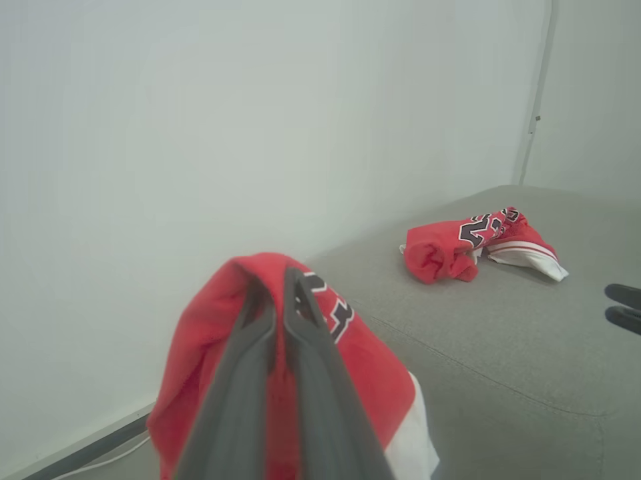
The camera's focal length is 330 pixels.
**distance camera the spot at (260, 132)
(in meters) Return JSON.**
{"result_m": 0.667}

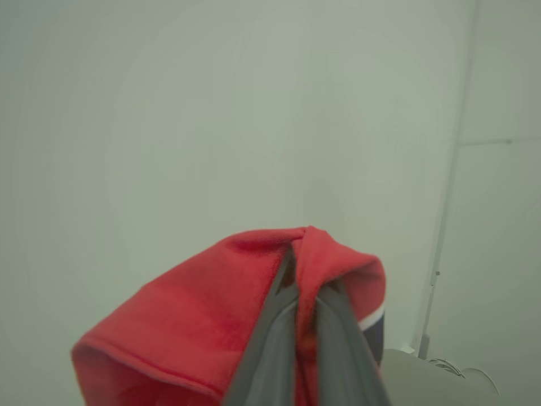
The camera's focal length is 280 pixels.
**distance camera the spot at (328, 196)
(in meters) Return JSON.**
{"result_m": 0.663}

